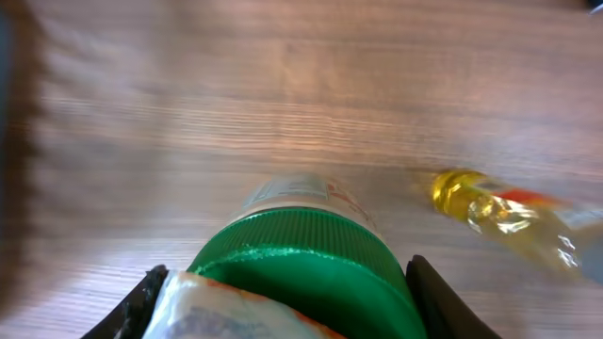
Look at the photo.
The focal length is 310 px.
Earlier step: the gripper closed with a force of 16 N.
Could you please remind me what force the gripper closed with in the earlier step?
The gripper closed with a force of 16 N.
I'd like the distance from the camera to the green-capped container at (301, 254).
2.7 inches
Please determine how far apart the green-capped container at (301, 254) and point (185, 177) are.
9.5 inches
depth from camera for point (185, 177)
11.2 inches
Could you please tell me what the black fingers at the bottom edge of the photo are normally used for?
They are normally used for grasping and holding objects.
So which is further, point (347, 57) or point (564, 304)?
point (564, 304)
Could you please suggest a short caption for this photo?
Gripper above items on a wooden surface
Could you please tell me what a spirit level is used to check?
A spirit level is used to check whether a surface is perfectly horizontal or vertical.
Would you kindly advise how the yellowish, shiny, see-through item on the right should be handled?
Gently, without squeezing it hard
